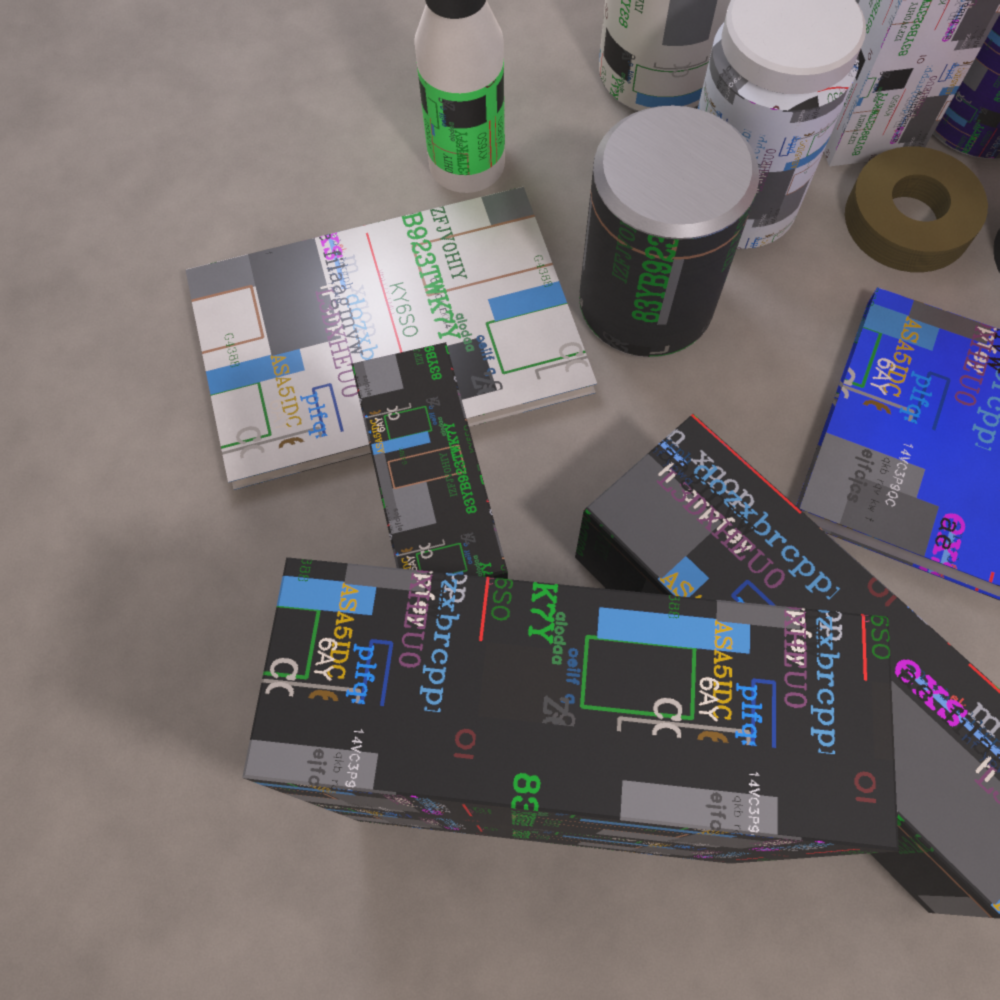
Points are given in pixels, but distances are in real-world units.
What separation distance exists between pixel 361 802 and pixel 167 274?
0.362 m

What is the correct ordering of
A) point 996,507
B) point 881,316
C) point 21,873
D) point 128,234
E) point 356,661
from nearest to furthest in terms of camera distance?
point 356,661 → point 21,873 → point 996,507 → point 881,316 → point 128,234

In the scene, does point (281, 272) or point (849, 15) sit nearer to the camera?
point (849, 15)

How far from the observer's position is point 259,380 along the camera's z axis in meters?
0.499

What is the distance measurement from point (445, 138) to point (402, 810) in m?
0.364

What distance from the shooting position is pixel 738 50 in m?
0.427

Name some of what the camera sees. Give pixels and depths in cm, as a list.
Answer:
- can (663, 227): 41.3 cm
- book (376, 306): 51.4 cm

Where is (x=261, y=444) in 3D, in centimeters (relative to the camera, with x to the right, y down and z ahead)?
(-12.1, -2.8, 48.5)

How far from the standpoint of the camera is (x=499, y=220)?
53.4 cm

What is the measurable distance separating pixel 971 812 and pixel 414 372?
0.267m

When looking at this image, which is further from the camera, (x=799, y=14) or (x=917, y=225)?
(x=917, y=225)

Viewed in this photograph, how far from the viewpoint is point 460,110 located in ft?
1.626

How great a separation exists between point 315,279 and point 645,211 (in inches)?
7.72

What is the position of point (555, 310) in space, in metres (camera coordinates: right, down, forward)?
(0.030, -0.102, 0.512)

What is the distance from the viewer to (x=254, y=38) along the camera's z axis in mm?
602

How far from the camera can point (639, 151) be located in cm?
42.6

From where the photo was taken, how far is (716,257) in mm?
436

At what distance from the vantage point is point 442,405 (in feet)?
1.083
